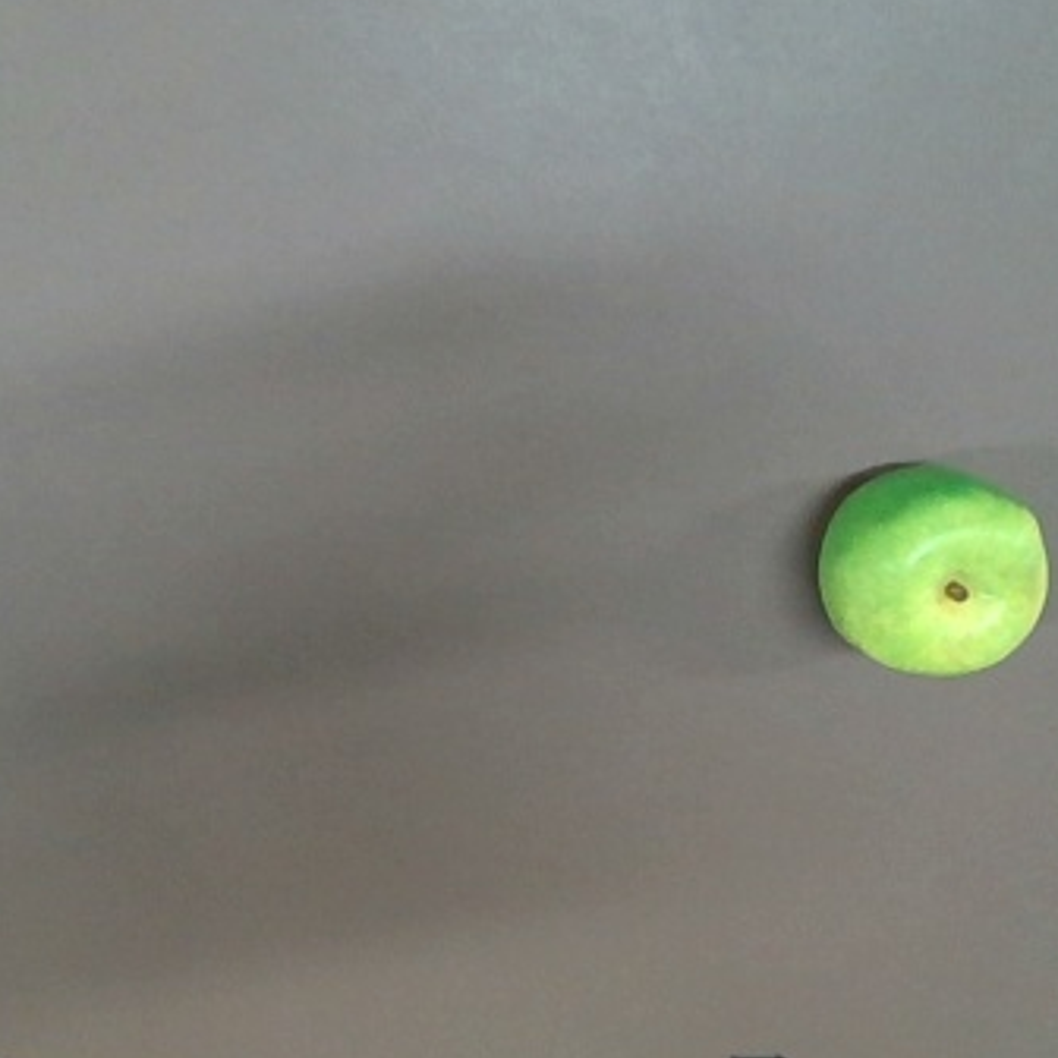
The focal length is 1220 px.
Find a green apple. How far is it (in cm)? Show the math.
Position in the image: (930, 555)
Edge pixels: (827, 537), (1039, 607)
Size in pixels = √((1039 − 827)² + (607 − 537)²) = 223 px
True size ≈ 8.0 cm
Depth = focal length × true size / size in pixels = 1220 × 8.0 / 223 = 43.8 cm
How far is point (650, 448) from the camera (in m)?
0.498
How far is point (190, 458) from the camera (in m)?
0.509
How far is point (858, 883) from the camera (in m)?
0.567
